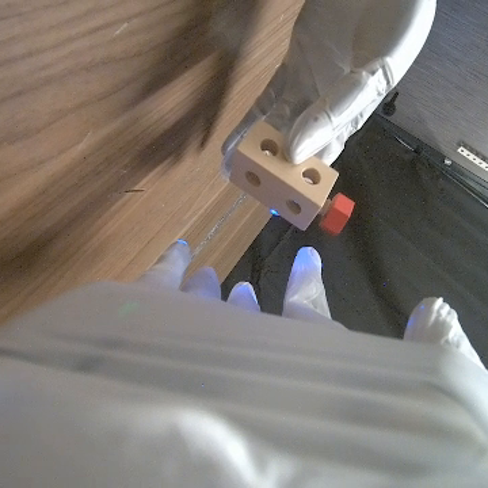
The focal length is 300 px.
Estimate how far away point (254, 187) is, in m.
0.217
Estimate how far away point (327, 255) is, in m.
0.812
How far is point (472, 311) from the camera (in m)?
0.844
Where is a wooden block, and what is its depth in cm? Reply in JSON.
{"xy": [283, 174], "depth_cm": 20.2}
